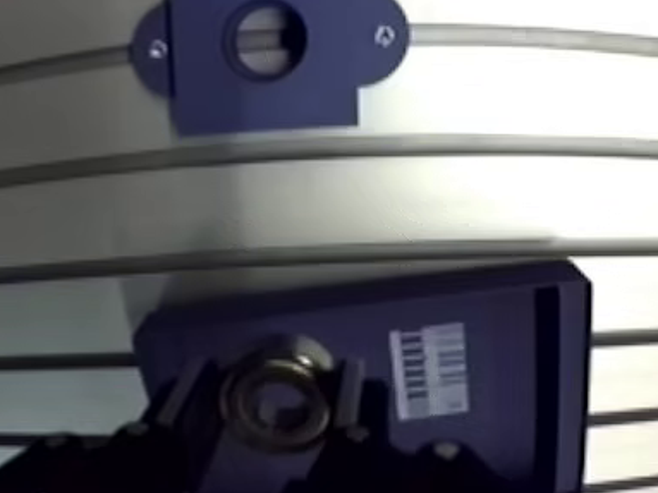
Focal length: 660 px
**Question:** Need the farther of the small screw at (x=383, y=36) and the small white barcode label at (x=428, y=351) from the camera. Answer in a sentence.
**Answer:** Between the small white barcode label at (x=428, y=351) and the small screw at (x=383, y=36), the one that lies farther from the camera is the small white barcode label.

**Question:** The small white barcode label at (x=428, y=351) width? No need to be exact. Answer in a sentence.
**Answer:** The small white barcode label at (x=428, y=351) measures 4 centimeters across.

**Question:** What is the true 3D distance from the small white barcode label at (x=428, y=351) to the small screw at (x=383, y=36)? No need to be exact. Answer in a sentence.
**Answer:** Between the small white barcode label at (x=428, y=351) and the small screw at (x=383, y=36), the distance is 15 centimeters.

